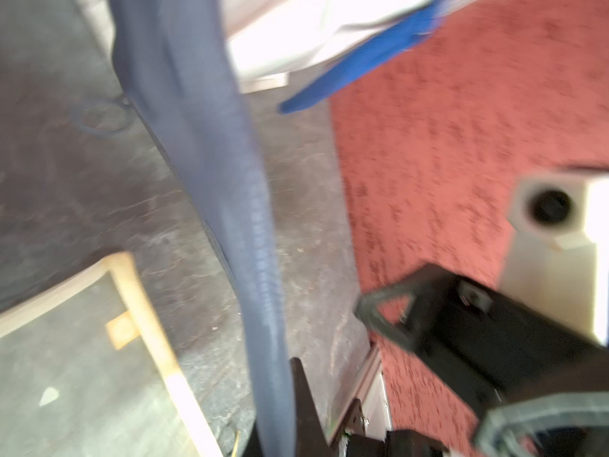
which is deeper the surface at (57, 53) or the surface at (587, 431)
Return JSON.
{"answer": "surface at (57, 53)"}
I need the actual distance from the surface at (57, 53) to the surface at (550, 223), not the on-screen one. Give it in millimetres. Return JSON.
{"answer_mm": 322}
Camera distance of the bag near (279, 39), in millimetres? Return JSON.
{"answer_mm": 189}
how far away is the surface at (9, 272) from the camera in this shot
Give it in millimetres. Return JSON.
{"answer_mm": 130}
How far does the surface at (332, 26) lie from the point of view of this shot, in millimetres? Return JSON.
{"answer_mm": 197}
